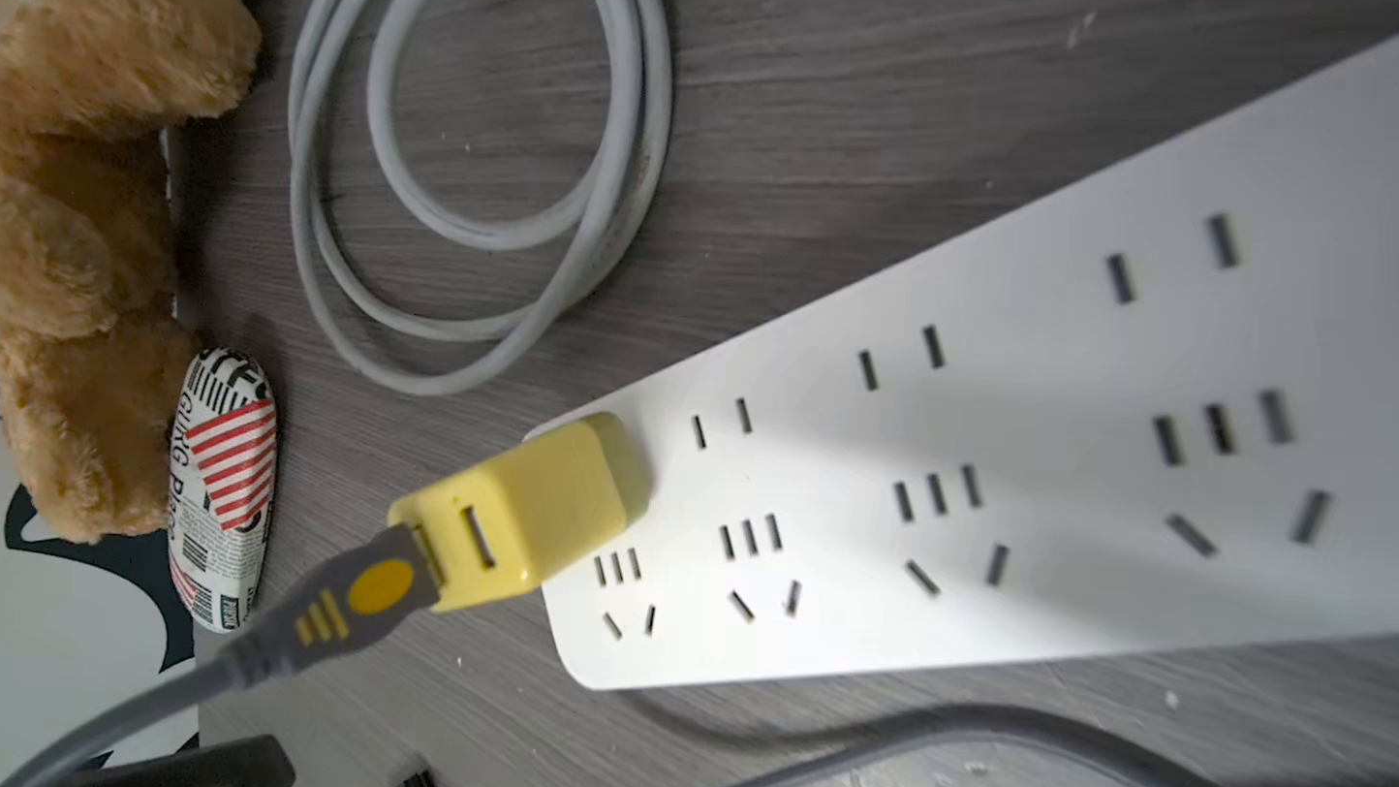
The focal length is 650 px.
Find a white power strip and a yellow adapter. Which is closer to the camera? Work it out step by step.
White power strip: pixel (1163, 420), depth ≈ 10.2 cm
Yellow adapter: pixel (511, 520), depth ≈ 12.8 cm
Compare the depths: 10.2 < 12.8
Answer: white power strip
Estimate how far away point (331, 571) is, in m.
0.125
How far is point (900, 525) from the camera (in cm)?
12.7
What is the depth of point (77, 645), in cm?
46.1
